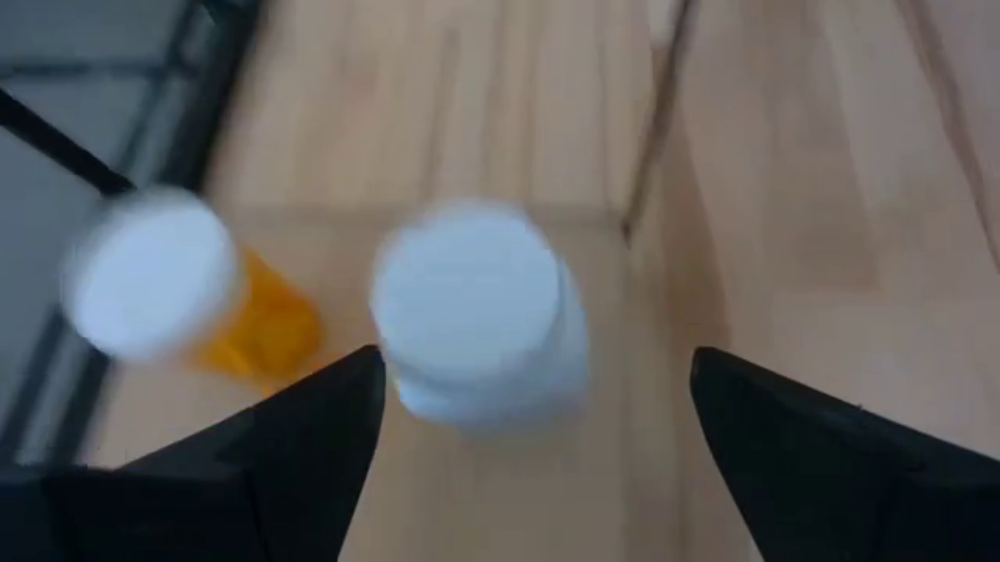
Suppose the white cap at [150, 275] is centered in the frame; which way should the camera turn to center the white bottle at [477, 309] instead, right or left?
[a] right
[b] left
a
If the image were rotated 180 degrees in its own plane, which side of the white cap at [150, 275] would the white bottle at [477, 309] be on, left or right?
[a] left
[b] right
a
